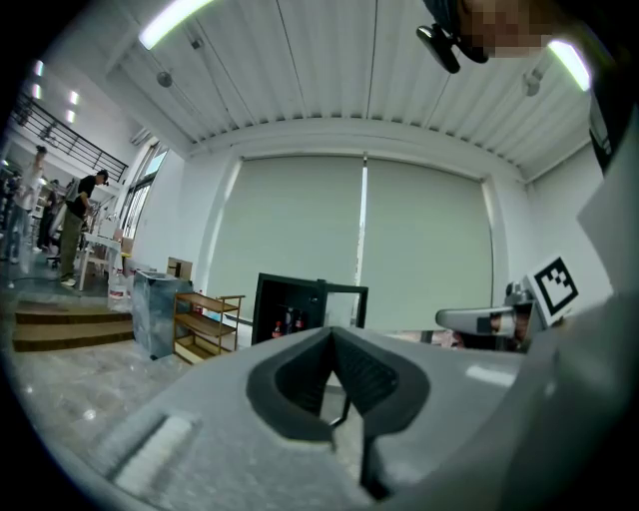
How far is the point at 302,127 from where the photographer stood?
1.438 meters

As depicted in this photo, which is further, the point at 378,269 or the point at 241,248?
the point at 241,248

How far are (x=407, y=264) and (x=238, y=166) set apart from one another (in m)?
2.450

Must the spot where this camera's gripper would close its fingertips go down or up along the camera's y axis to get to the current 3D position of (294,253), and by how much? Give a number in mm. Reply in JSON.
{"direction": "up", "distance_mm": 66}

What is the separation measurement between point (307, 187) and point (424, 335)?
2023mm

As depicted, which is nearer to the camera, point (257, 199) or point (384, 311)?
point (384, 311)

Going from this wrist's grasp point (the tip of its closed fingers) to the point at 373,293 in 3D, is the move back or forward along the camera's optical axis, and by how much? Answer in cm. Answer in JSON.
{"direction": "forward", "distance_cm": 123.7}

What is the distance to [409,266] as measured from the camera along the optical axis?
4.424ft

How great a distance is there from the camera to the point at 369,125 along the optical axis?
4.430ft

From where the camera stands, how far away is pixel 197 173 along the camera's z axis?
164.5cm

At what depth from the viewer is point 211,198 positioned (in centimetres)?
151.7

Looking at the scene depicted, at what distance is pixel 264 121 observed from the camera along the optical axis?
147.1 cm

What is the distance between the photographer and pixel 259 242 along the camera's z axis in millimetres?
1551

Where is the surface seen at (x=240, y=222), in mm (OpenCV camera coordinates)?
(-983, -379, 1620)

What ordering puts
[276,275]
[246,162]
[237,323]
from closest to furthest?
1. [276,275]
2. [237,323]
3. [246,162]

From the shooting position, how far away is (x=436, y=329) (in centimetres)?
121.2

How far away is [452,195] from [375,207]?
1.029 meters

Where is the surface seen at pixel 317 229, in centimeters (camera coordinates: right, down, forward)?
(-6.8, -25.5, 150.6)

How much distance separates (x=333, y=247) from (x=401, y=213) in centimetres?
80.1

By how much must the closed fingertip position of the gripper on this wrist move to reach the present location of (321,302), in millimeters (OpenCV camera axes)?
(-16, 169, 555)

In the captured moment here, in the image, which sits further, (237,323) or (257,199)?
(257,199)

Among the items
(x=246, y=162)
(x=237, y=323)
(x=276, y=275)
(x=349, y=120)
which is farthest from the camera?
(x=246, y=162)

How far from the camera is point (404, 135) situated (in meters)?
1.302

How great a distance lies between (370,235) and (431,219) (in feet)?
2.368

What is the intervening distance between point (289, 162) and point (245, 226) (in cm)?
95.7

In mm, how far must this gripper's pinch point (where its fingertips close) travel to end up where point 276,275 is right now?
702

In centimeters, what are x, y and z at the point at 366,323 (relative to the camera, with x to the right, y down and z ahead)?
(40.4, 65.4, 130.8)
